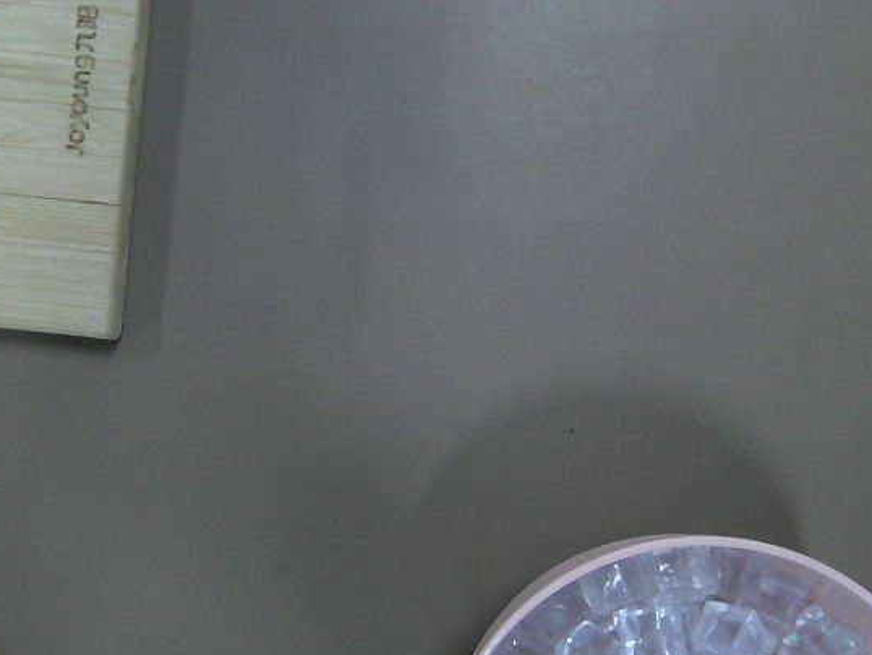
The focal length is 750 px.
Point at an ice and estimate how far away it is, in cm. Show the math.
Location: (650, 631)
Endpoints: (623, 642), (684, 633)
Size in the image = sqrt((684 - 623)^2 + (642 - 633)^2) = 62 px
Actual size ≈ 2.5 cm
Depth = focal length * actual size / size in the image = 750 * 2.5 / 62 = 30.2 cm
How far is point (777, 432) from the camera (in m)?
0.369
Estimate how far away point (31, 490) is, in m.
0.379
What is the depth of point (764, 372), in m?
0.368
